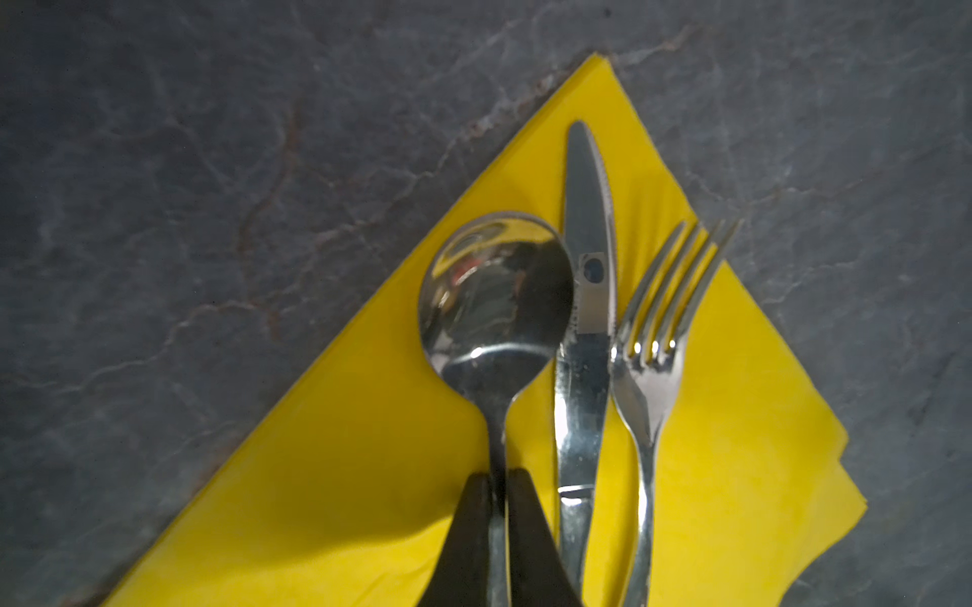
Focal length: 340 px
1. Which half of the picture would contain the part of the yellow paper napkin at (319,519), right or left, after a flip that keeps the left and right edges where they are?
left
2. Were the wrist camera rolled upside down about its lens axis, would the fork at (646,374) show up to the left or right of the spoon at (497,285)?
left
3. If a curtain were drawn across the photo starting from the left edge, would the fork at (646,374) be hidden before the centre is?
no
